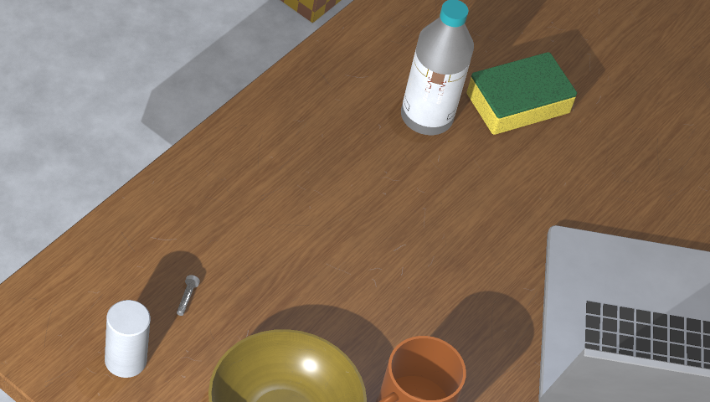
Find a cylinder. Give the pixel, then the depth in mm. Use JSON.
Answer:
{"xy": [126, 338], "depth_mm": 1791}

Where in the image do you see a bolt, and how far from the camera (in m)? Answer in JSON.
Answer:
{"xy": [187, 292], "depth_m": 1.913}

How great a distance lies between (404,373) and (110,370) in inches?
12.19

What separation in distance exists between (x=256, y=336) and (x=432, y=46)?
1.307 feet

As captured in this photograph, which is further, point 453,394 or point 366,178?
point 366,178

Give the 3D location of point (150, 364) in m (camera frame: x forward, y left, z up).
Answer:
(1.866, 0.215, -0.172)

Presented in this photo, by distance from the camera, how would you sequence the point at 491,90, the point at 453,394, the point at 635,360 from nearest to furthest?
the point at 635,360 < the point at 453,394 < the point at 491,90

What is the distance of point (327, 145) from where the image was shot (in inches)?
81.80

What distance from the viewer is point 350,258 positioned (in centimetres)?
198.4

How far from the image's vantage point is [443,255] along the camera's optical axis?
2.005 metres

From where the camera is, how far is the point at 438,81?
6.668ft

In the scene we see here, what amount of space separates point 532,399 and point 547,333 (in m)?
0.081

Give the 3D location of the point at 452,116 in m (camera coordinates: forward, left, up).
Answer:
(2.102, -0.115, 0.099)

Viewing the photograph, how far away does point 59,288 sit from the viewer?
6.257ft

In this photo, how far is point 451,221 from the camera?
2.035 m

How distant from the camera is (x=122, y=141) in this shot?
2.967 meters

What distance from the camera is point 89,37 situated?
10.154 feet

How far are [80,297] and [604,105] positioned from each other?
2.275 feet

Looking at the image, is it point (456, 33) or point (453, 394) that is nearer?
point (453, 394)
